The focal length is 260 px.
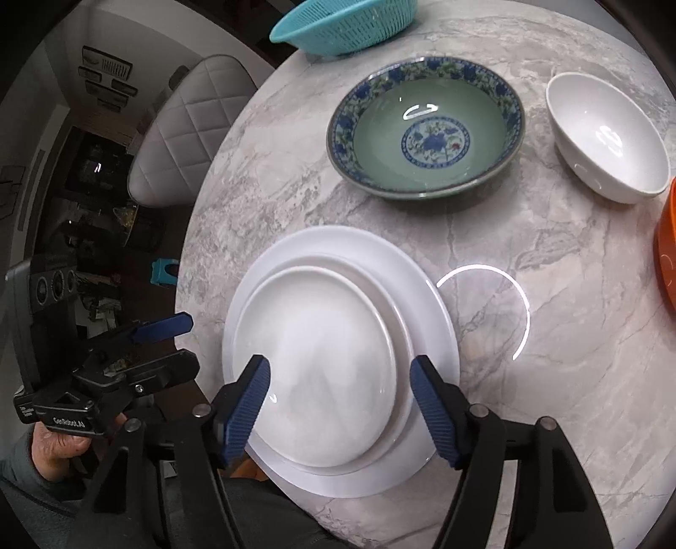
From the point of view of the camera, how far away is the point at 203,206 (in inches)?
14.78

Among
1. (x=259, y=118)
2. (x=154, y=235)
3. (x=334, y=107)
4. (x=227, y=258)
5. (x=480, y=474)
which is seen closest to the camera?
(x=480, y=474)

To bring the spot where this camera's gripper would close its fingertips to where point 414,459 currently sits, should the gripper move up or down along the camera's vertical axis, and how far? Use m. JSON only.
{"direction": "down", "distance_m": 0.072}

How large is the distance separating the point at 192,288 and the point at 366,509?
0.367m

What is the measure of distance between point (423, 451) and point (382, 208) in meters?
0.183

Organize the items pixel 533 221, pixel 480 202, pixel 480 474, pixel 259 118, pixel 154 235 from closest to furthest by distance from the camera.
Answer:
1. pixel 480 474
2. pixel 533 221
3. pixel 480 202
4. pixel 259 118
5. pixel 154 235

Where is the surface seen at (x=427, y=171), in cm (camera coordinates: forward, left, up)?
(17.5, -6.8, 9.3)

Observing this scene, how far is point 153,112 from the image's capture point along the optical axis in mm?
1765

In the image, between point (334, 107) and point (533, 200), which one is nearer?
point (533, 200)

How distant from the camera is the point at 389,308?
0.502ft

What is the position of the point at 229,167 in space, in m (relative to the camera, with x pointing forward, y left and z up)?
(0.353, 0.177, 0.199)

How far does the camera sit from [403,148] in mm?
189

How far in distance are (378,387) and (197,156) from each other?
70.1 cm

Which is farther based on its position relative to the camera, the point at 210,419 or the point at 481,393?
the point at 481,393

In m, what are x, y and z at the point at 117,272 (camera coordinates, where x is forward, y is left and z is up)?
(3.354, 3.982, 0.353)

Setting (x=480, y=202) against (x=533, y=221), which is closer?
(x=533, y=221)

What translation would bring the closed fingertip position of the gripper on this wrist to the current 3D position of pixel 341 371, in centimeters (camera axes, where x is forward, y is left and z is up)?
(6.4, 0.0, -2.5)

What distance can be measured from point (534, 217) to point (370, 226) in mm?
130

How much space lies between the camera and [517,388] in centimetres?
13.1

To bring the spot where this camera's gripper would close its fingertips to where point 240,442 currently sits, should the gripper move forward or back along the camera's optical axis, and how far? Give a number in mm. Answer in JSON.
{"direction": "back", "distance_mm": 56}

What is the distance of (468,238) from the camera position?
0.163 m

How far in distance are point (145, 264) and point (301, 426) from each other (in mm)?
3491

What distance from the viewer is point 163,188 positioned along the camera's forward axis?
20.12 inches

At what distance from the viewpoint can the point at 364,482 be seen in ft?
0.495

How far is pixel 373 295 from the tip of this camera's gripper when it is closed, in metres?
0.049

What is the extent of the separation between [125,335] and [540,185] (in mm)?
345

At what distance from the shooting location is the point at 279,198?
27.0cm
